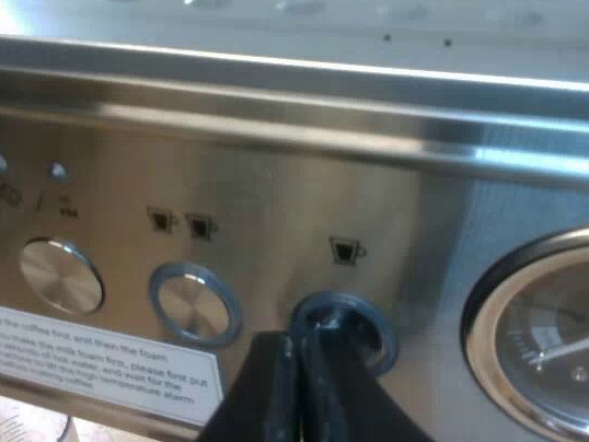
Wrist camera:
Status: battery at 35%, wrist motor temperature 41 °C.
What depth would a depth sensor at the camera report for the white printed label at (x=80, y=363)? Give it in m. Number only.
0.154
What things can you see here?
I can see a metal coffee machine panel with round buttons, cup symbols, a printed label and a dial gauge, plus dark gripper fingers.
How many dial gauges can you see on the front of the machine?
There is one dial gauge.
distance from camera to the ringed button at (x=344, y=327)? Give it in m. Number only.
0.119
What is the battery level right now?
35%.
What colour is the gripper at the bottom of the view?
Black.
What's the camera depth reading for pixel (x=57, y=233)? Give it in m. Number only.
0.132
